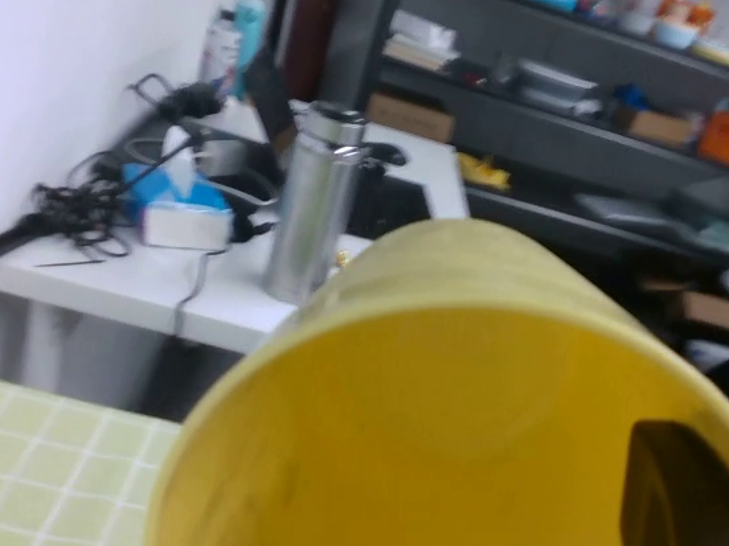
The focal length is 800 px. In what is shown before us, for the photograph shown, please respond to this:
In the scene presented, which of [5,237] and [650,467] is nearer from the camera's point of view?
[650,467]

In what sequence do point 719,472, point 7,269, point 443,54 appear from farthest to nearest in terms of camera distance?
point 443,54 → point 7,269 → point 719,472

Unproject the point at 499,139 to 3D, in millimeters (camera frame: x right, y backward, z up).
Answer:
(385, -2286, 382)

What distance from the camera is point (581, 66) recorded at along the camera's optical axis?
217.7 cm

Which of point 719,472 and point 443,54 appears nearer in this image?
point 719,472

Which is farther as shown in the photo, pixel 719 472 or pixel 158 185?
pixel 158 185

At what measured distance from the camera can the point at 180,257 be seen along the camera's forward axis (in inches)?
33.28

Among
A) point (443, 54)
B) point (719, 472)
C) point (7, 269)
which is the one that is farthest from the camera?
point (443, 54)

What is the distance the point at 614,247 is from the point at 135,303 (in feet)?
5.451

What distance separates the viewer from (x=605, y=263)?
2165mm

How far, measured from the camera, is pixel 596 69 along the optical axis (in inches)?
85.82

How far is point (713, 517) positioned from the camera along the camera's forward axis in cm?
8.5

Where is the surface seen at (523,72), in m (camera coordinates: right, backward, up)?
(0.397, -2.008, 0.503)

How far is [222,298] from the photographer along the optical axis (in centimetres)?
79.6

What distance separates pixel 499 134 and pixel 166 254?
62.90 inches

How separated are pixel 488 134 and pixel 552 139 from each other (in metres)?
0.184

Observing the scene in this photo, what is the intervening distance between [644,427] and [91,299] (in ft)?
2.280

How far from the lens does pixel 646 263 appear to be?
7.033ft

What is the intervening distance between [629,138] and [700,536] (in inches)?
82.40

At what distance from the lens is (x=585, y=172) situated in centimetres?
232.0

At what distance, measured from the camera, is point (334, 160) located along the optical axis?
2.469ft

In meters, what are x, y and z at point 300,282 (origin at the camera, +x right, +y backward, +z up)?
(-0.063, -0.802, -0.009)

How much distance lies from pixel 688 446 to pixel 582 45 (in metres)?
2.219
